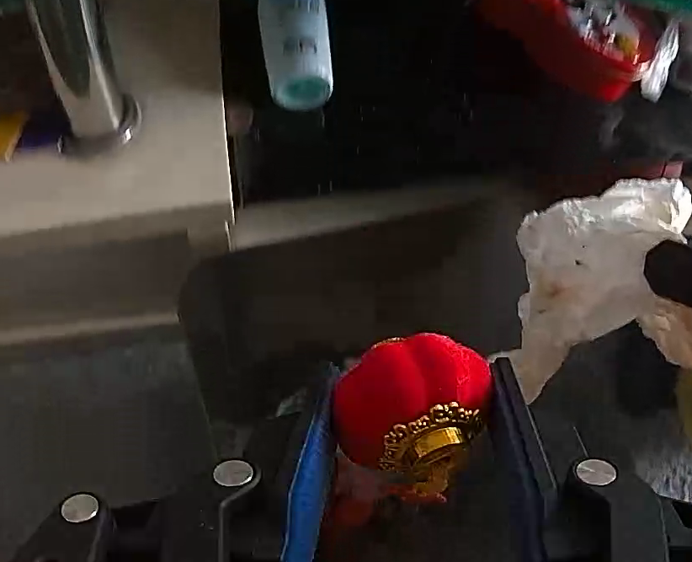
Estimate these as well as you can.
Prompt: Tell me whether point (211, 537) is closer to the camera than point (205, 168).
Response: Yes

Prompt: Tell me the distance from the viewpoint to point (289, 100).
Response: Point (289, 100) appears at a camera distance of 293mm.

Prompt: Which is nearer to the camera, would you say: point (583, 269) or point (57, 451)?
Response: Of point (583, 269) and point (57, 451), the camera is closer to point (583, 269).

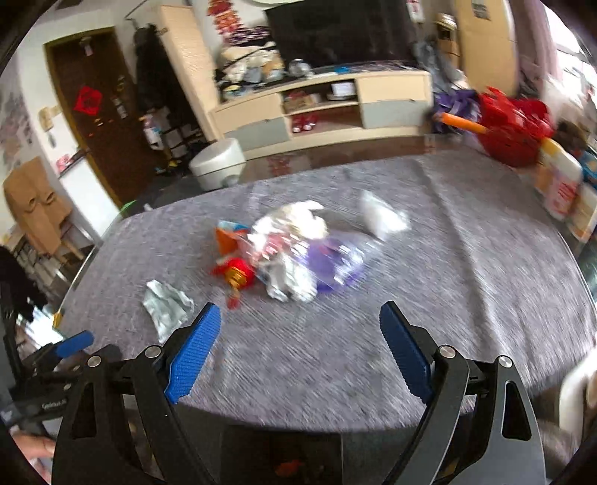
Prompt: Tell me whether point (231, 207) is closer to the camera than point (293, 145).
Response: Yes

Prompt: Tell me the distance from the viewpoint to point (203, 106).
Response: Point (203, 106) appears at a camera distance of 1253mm.

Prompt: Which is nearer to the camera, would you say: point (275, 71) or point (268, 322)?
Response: Of point (275, 71) and point (268, 322), the camera is closer to point (268, 322).

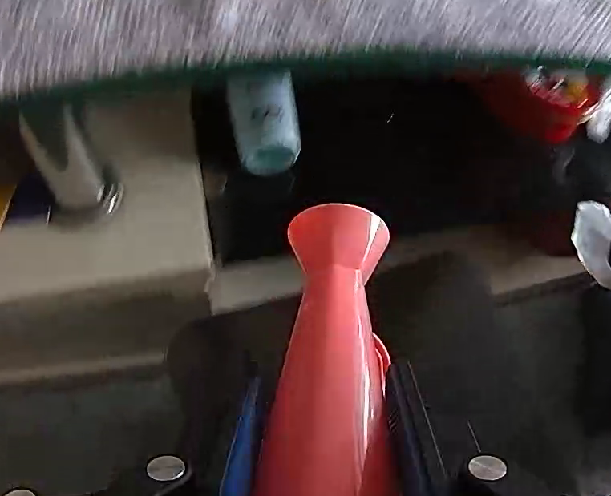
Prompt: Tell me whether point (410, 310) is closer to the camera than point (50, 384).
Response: Yes

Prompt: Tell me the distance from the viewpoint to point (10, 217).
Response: Point (10, 217) appears at a camera distance of 275mm.

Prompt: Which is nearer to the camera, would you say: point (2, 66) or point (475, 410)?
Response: Of point (2, 66) and point (475, 410), the camera is closer to point (2, 66).

